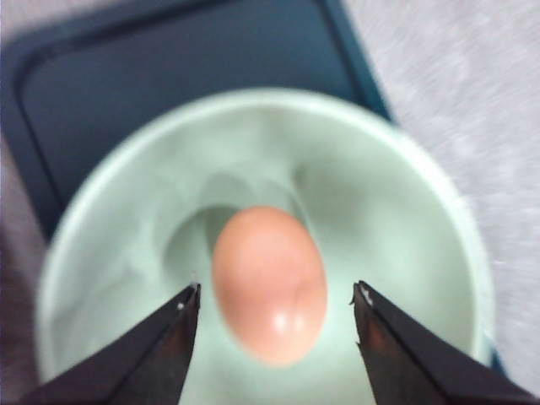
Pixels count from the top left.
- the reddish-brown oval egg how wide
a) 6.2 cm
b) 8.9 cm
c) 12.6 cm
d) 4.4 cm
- d)
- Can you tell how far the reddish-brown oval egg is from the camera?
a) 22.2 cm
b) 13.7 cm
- b)
